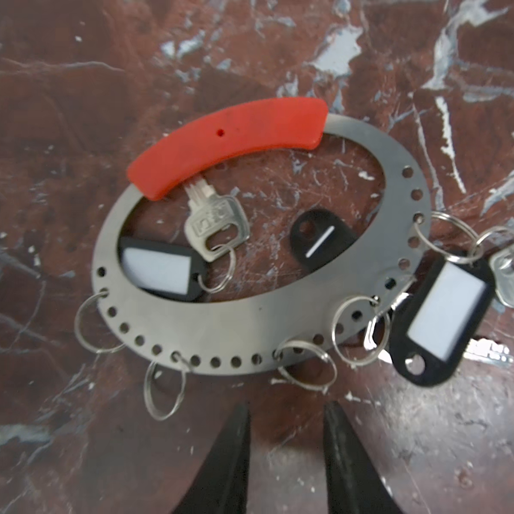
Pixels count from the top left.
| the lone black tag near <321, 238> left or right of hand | right |
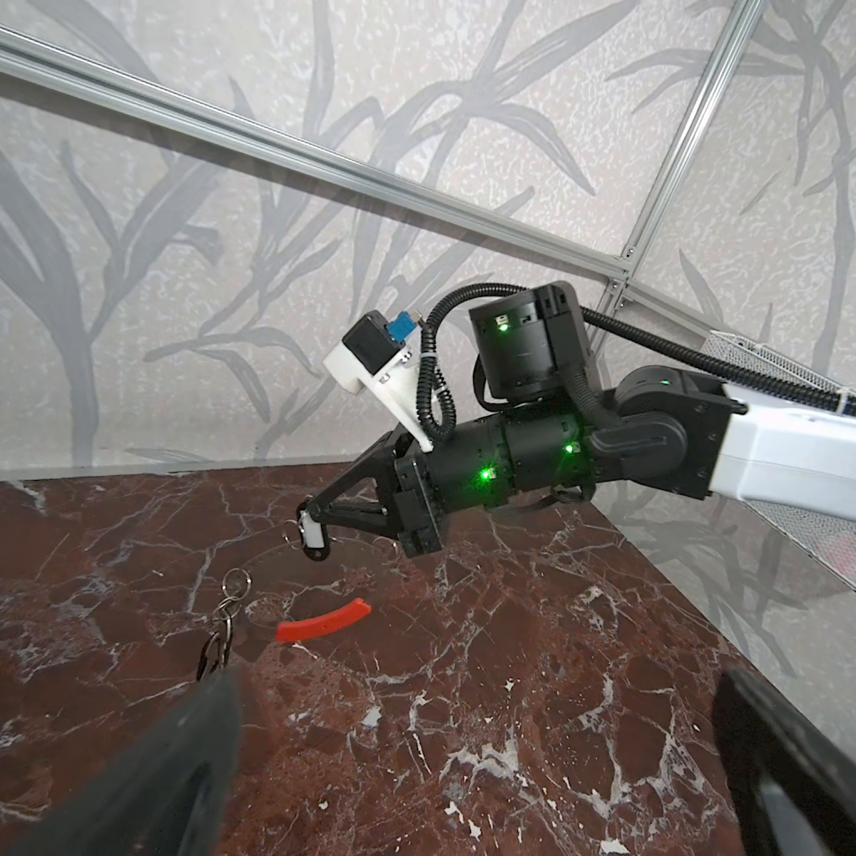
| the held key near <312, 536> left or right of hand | left |
